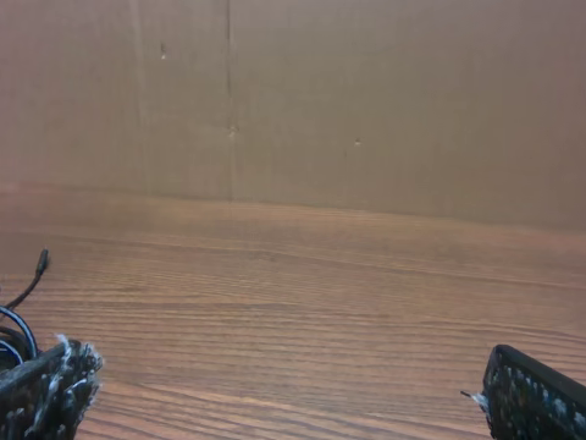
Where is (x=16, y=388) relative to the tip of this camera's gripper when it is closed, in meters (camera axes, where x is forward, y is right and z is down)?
(-0.025, -0.049, -0.005)

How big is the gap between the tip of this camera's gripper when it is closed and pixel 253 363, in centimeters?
26.1

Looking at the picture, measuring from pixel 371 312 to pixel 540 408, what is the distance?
33.5 cm

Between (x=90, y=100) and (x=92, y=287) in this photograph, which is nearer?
(x=92, y=287)

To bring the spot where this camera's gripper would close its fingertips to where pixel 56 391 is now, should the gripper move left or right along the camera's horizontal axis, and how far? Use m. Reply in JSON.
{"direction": "left", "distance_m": 0.047}

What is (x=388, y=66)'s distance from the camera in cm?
54.3

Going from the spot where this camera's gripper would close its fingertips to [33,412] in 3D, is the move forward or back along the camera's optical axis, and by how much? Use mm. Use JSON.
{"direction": "back", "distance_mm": 23}

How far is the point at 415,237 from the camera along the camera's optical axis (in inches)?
21.90

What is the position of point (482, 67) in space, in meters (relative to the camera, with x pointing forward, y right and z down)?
(0.528, 0.256, -0.205)

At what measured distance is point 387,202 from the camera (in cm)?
62.4

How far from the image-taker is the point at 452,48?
0.52 m

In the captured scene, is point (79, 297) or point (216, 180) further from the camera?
point (216, 180)

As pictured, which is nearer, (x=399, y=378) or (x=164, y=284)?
(x=399, y=378)

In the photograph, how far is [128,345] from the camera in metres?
0.35

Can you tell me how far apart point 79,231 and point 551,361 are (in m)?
0.57

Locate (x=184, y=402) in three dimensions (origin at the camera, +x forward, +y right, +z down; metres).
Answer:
(0.301, -0.082, 0.139)

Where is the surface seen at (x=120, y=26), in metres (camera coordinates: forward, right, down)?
(0.567, -0.249, -0.279)

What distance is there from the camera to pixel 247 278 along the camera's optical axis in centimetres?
45.2

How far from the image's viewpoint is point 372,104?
566 millimetres

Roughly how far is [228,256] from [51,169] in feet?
1.32

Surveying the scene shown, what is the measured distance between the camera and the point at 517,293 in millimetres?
441

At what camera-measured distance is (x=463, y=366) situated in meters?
0.34

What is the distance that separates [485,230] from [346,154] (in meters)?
0.23

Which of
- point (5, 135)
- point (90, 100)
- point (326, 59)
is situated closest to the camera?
point (326, 59)

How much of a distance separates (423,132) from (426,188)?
8.7 centimetres

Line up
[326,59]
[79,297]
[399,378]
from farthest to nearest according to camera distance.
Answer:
[326,59] > [79,297] > [399,378]

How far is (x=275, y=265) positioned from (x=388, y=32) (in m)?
0.34
